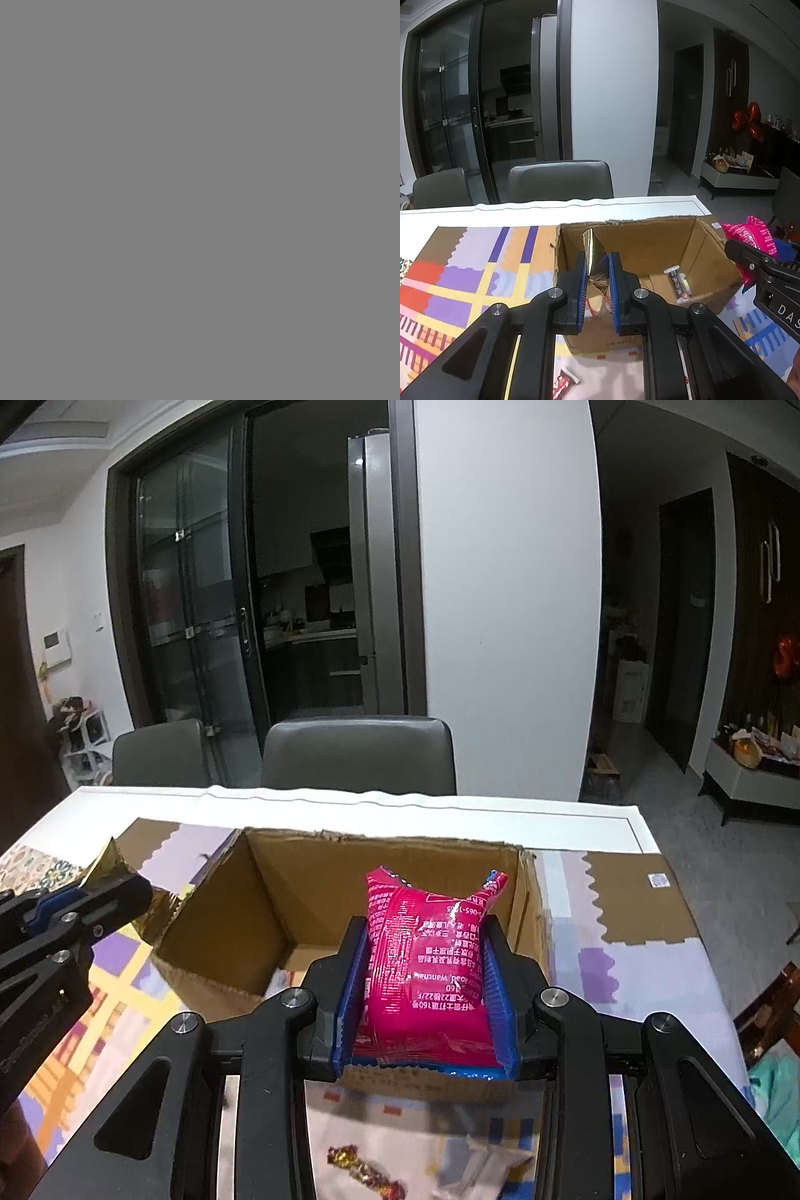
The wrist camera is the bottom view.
> Would you say the open cardboard box at (270, 893) sits under 5.8 in away from the camera? Yes or no?
No.
> what depth is the point at (397, 947) at
About 3.6 in.
> Estimate how far from the lens the pink snack bag at (423, 960) is.
About 3.5 in.
> is the point at (506, 1032) more distant from the lens than the point at (116, 919)
Yes or no?
No.
> depth from camera for the point at (234, 879)
About 11.2 in.
> Which has the larger depth value, the point at (418, 989) or the point at (165, 1012)?
The point at (165, 1012).
> how far the open cardboard box at (270, 893) from the pink snack bag at (423, 960)
About 11.1 in.
